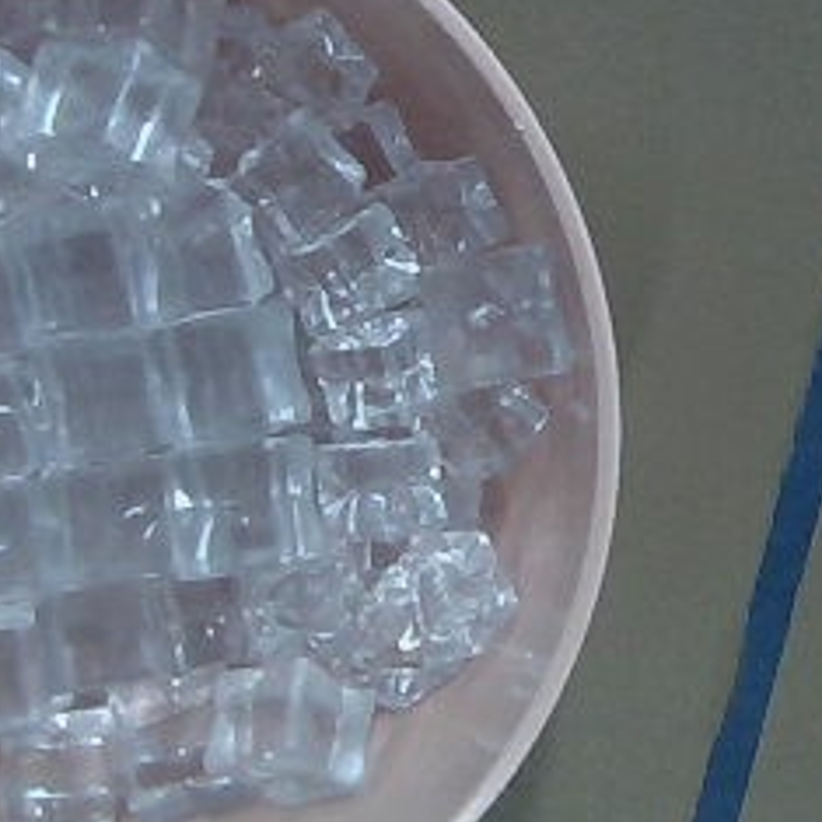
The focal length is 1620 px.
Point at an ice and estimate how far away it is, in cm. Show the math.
Location: (288, 732)
Endpoints: (214, 719), (369, 743)
Span in the image = sqrt((369 - 214)^2 + (743 - 719)^2) = 157 px
Real span: about 3.0 cm
Distance = focal length * real span / span in the image = 1620 * 3.0 / 157 = 31.0 cm
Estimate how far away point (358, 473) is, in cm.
30.7
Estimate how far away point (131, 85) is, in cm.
29.5
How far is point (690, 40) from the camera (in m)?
0.356
